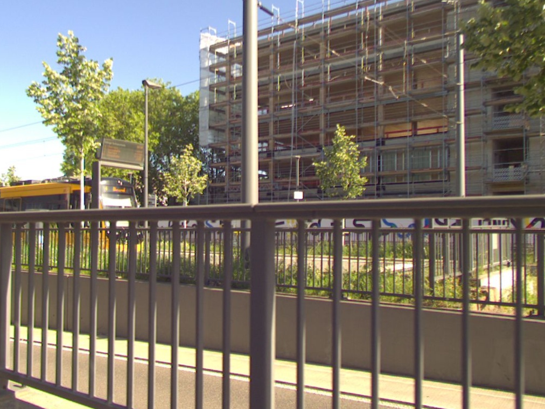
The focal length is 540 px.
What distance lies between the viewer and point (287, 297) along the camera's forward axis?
26.9ft

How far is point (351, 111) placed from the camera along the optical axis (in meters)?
49.2

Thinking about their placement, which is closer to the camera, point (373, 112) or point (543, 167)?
point (543, 167)

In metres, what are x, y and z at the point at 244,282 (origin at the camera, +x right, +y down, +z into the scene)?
(-0.49, 1.31, 9.33)

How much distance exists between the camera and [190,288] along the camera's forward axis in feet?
30.2

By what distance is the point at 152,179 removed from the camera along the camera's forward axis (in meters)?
61.3

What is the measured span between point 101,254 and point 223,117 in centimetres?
4394

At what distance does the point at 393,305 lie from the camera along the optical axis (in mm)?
7402

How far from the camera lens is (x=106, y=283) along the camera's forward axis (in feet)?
34.0

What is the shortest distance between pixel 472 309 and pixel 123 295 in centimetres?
607

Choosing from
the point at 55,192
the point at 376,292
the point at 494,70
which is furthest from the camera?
the point at 55,192

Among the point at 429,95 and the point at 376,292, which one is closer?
the point at 376,292

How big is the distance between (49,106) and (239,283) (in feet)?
24.9

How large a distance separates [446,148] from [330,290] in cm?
3864

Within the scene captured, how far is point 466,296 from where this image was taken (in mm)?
7666

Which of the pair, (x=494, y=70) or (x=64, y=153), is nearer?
(x=494, y=70)

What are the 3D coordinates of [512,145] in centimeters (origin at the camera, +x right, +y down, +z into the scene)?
(1866, -448, 4642)

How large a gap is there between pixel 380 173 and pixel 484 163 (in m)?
7.31

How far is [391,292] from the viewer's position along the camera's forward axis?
8.08 m

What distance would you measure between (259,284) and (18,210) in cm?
630

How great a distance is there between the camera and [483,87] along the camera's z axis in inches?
1705

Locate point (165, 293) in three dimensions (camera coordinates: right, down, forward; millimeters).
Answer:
(-1931, 1556, 9474)

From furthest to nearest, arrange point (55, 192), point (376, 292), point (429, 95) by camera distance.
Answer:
point (429, 95) → point (55, 192) → point (376, 292)
